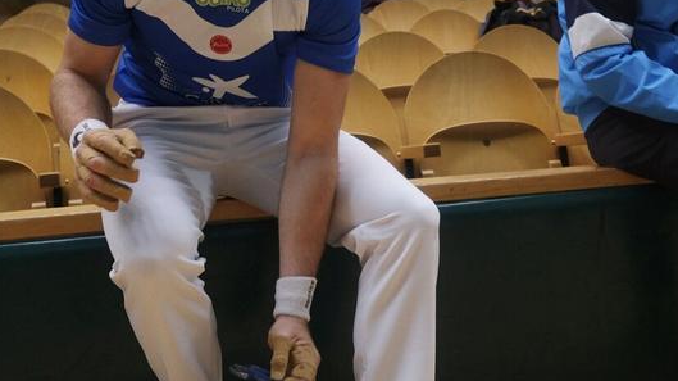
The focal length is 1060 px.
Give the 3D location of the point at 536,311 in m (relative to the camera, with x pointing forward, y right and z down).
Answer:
(1.71, 0.32, 0.20)

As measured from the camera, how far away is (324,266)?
1622 mm

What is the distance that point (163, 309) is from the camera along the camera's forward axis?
1.35m

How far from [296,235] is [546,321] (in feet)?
1.70

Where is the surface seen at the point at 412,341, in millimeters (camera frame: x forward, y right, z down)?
(1374, 95, 195)

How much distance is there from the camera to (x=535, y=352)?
1711mm

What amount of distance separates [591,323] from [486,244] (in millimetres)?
236

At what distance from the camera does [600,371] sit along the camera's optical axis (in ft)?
5.72

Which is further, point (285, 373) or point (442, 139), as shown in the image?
point (442, 139)

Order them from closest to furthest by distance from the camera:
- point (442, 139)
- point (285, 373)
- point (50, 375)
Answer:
point (285, 373) < point (50, 375) < point (442, 139)

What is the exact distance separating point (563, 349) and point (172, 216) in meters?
0.71

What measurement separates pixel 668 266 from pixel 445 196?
420mm

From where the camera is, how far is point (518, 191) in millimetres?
1682

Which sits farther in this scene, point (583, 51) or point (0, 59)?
point (0, 59)

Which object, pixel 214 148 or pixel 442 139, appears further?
pixel 442 139

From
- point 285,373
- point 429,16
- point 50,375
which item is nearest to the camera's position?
point 285,373

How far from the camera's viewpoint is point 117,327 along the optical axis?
1564mm

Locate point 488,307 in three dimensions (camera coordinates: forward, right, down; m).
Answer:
(1.69, 0.24, 0.19)

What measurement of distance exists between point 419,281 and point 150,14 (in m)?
0.52

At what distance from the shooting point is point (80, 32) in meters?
1.47

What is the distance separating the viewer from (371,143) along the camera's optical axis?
7.39 ft

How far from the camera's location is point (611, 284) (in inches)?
68.3

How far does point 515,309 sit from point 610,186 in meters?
0.26
